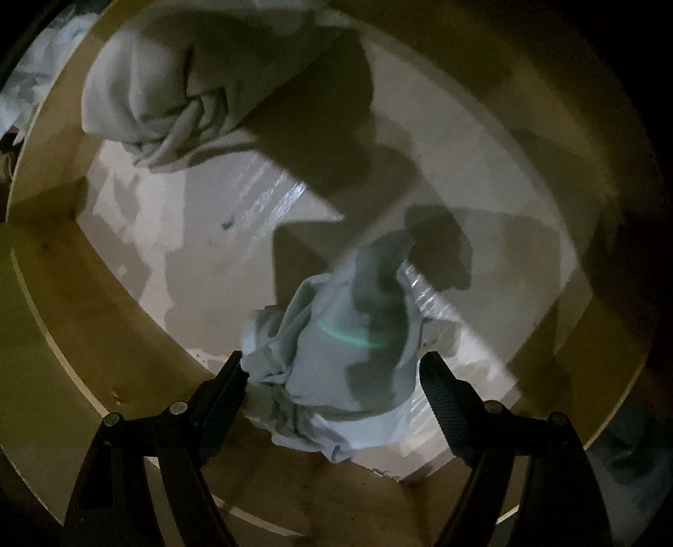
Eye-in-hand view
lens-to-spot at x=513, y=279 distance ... 12 cm
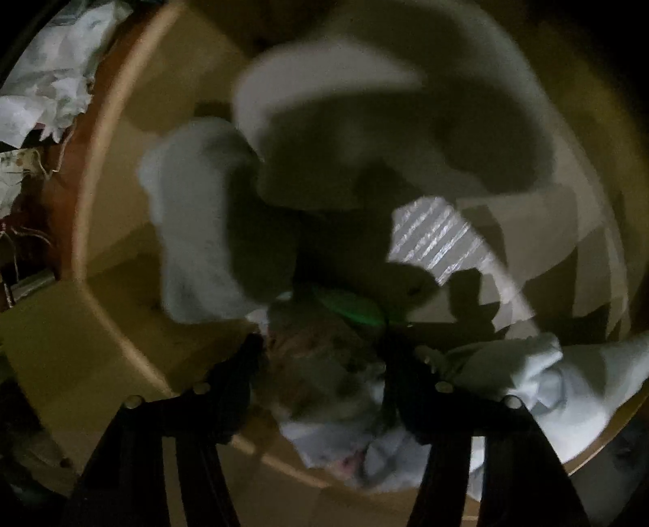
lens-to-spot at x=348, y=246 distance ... 12 cm
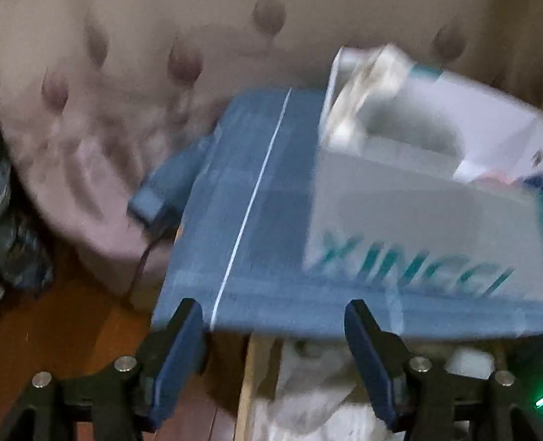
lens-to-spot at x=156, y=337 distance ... 9 cm
